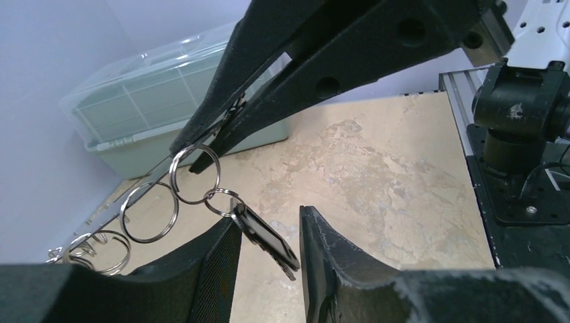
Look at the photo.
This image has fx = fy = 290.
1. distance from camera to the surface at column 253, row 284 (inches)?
14.9 in
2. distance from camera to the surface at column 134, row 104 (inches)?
21.3 in
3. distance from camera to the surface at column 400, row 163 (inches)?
18.5 in
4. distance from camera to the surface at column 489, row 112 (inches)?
12.8 in
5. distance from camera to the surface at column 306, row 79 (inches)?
3.8 in
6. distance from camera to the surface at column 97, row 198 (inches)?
25.3 in
